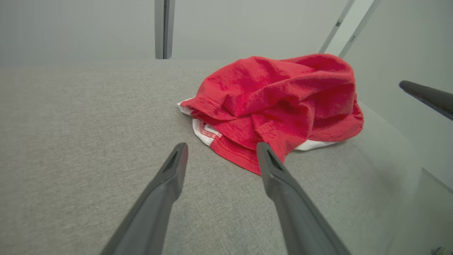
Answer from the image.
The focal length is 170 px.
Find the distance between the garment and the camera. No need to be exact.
Approx. 21 cm.
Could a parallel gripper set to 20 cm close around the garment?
Yep.
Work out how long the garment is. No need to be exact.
Approx. 21 cm.
